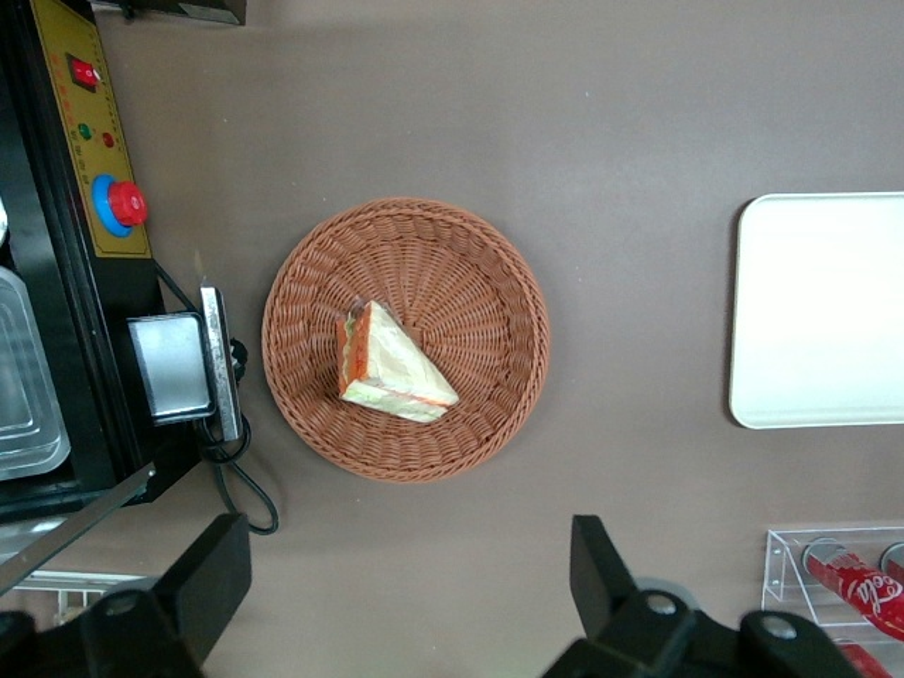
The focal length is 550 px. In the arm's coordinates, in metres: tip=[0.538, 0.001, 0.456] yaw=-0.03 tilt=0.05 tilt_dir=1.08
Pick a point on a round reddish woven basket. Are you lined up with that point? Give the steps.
Round reddish woven basket: at (425, 257)
Where the gripper would land: (434, 345)
Error right in the image: about -0.008 m
Error up in the image: about 0.094 m
Image right, in the arm's axes = (cos(yaw), sin(yaw)) = (cos(-0.03), sin(-0.03)) = (1.000, -0.030)
Image up, in the arm's axes = (-sin(yaw), cos(yaw)) = (0.030, 1.000)
Move = error right * image right + error up * image up = -0.008 * (1.000, -0.030) + 0.094 * (0.030, 1.000) = (-0.005, 0.094) m
Goal = tip + move = (0.538, 0.001) + (-0.005, 0.094) = (0.533, 0.095) m
Distance to move = sqrt((-0.005)^2 + 0.094^2) = 0.094 m
Lined up (within 0.02 m)? 0.094 >= 0.02, so no
